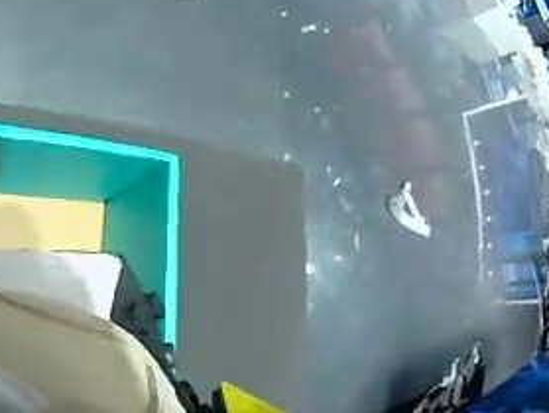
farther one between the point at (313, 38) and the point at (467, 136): the point at (467, 136)
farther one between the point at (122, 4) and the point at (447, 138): the point at (447, 138)
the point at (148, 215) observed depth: 1.0 feet
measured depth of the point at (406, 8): 9.9 feet
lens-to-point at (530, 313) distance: 13.5 feet
